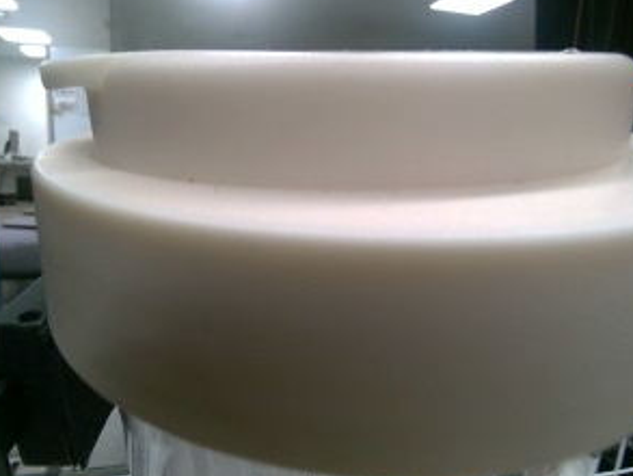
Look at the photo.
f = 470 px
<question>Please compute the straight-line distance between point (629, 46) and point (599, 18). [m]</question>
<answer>0.10 m.</answer>
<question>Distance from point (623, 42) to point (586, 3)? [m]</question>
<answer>0.14 m.</answer>
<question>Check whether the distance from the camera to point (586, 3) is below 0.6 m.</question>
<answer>Nope.</answer>
